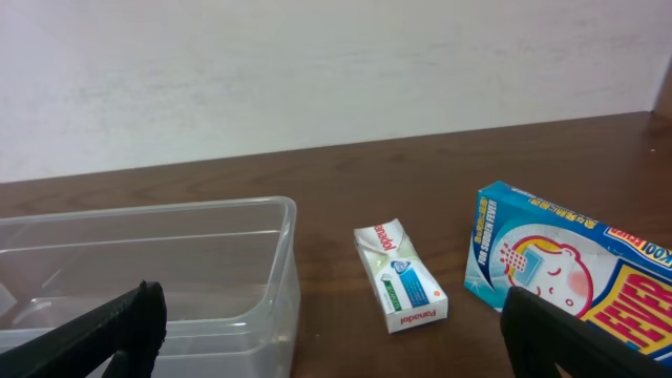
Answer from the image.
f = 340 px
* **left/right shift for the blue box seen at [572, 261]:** Right: 15.5 cm.
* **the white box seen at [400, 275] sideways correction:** Right: 5.6 cm.
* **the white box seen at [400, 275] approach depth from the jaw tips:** 16.0 cm.
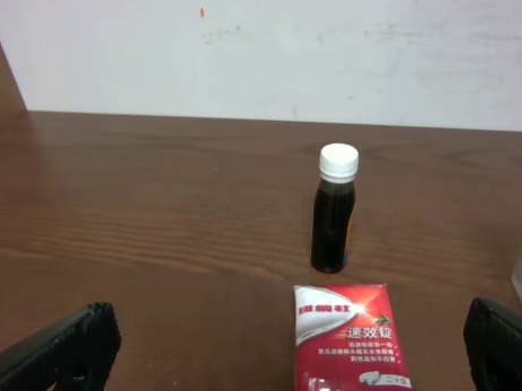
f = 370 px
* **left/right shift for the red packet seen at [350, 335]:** Right: 4.3 cm.
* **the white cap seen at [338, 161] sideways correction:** Right: 4.1 cm.
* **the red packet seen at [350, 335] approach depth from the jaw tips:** 10.0 cm.
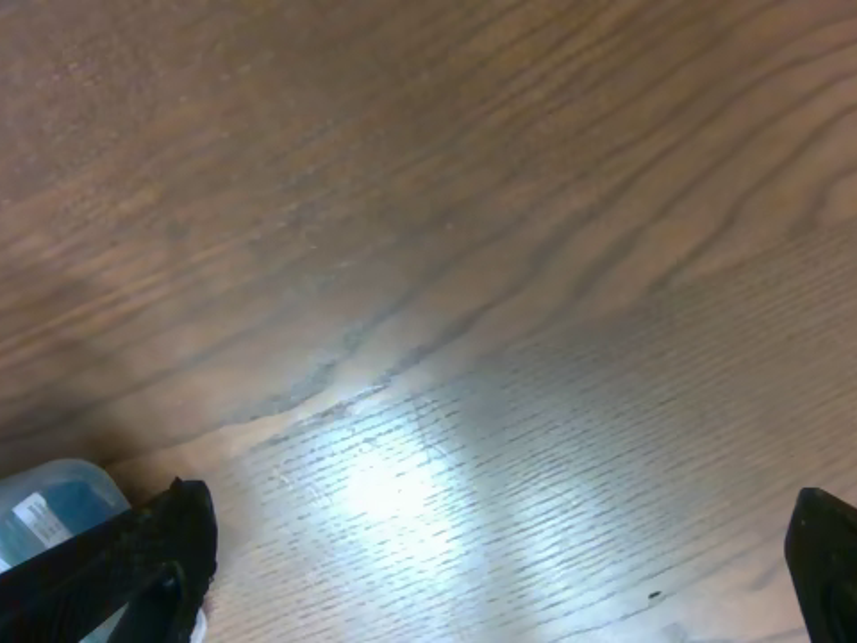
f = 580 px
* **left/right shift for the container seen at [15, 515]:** Left: 17.8 cm.
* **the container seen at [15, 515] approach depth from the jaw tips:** 8.8 cm.
